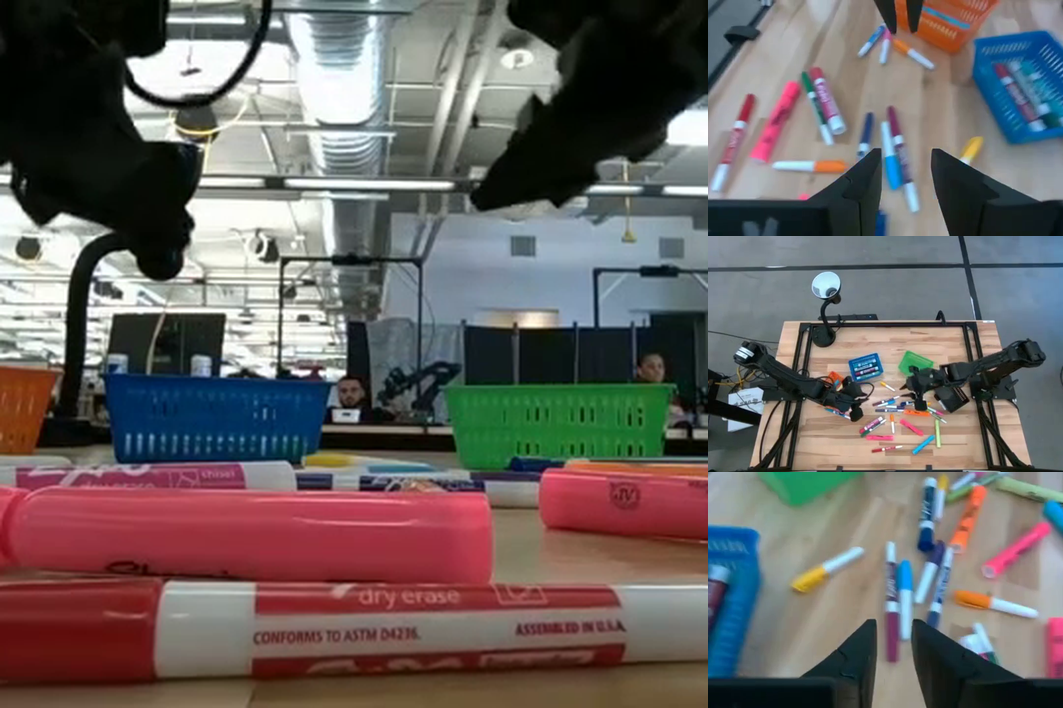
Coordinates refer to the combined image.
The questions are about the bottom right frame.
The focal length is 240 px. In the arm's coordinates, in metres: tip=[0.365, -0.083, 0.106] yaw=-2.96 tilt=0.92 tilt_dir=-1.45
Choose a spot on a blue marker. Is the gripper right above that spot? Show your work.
Blue marker: at (905, 599)
Where the gripper would land: (877, 683)
Gap right in the picture: about 0.028 m
Gap up in the picture: about 0.078 m
Picture right, in the arm's axes = (cos(yaw), sin(yaw)) = (cos(-2.96), sin(-2.96)) = (-0.984, -0.181)
Picture up, in the arm's axes = (-sin(yaw), cos(yaw)) = (0.181, -0.984)
Move = gap right * picture right + gap up * picture up = 0.028 * (-0.984, -0.181) + 0.078 * (0.181, -0.984) = (-0.013, -0.082) m
Target = tip + move = (0.365, -0.083) + (-0.013, -0.082) = (0.352, -0.165) m
Length of the move = sqrt((-0.013)^2 + (-0.082)^2) = 0.083 m
Lined up (within 0.02 m)? 0.083 >= 0.02, so no
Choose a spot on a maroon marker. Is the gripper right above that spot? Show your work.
Maroon marker: at (890, 602)
Where the gripper would land: (877, 683)
Gap right in the picture: about 0.014 m
Gap up in the picture: about 0.075 m
Picture right, in the arm's axes = (cos(yaw), sin(yaw)) = (cos(-2.96), sin(-2.96)) = (-0.984, -0.181)
Picture up, in the arm's axes = (-sin(yaw), cos(yaw)) = (0.181, -0.984)
Move = gap right * picture right + gap up * picture up = 0.014 * (-0.984, -0.181) + 0.075 * (0.181, -0.984) = (0.000, -0.076) m
Target = tip + move = (0.365, -0.083) + (0.000, -0.076) = (0.365, -0.159) m
Length of the move = sqrt(0.000^2 + (-0.076)^2) = 0.076 m
Lined up (within 0.02 m)? 0.076 >= 0.02, so no
